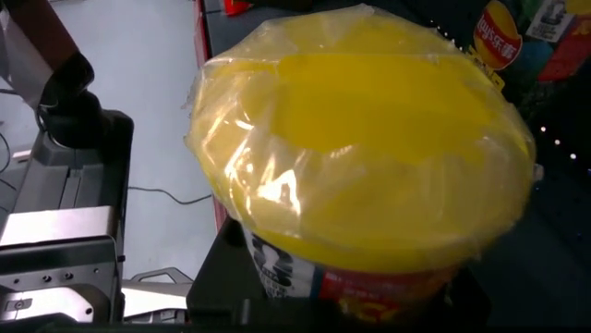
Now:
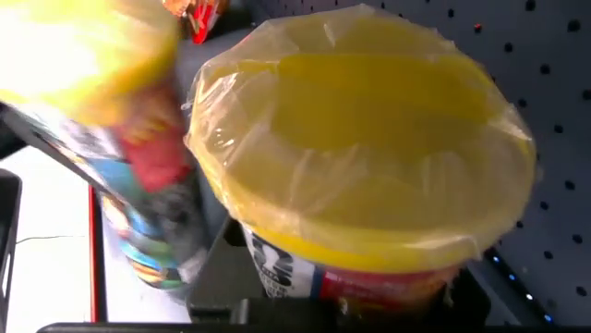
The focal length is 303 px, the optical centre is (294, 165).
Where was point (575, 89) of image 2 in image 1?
out of view
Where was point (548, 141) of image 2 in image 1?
out of view
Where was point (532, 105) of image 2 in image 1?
out of view
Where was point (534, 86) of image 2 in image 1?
out of view
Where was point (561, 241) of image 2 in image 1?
out of view
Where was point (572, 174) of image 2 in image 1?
out of view
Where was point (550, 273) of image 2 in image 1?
out of view
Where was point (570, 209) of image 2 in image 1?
out of view
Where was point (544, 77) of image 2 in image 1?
out of view
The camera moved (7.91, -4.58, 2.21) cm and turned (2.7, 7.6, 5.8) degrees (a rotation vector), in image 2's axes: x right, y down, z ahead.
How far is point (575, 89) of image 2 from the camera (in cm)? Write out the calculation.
In image 1: out of view, so can't triangulate
Depth by eye ≈ 15.6 cm
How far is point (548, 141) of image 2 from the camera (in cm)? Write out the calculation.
In image 1: out of view, so can't triangulate
Depth by eye ≈ 17.8 cm
